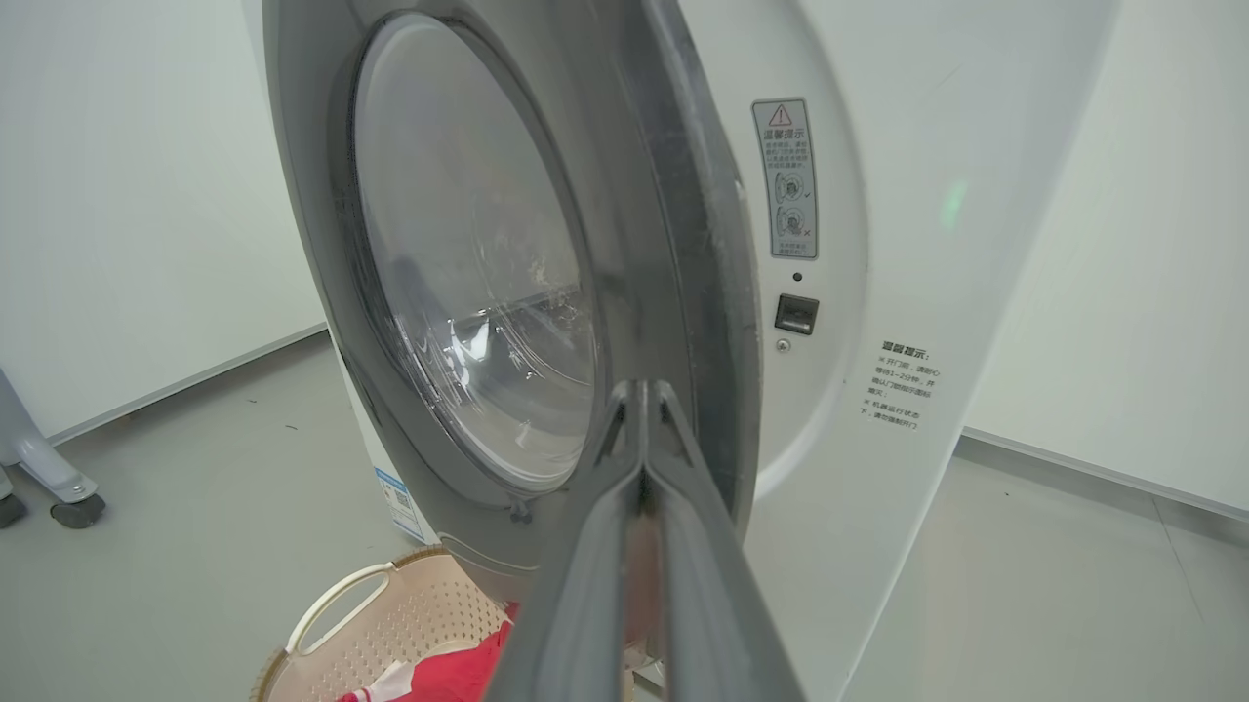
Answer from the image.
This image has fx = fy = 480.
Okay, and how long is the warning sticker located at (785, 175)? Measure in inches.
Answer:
Estimated 3.0 in.
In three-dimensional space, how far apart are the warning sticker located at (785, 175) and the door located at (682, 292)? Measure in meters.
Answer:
I'd say 0.155 m.
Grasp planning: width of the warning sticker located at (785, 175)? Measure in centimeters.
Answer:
2.2 cm or so.
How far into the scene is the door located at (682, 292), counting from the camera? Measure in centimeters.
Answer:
Maybe 12.8 cm.
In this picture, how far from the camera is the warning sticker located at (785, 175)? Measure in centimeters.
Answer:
Around 24.3 cm.
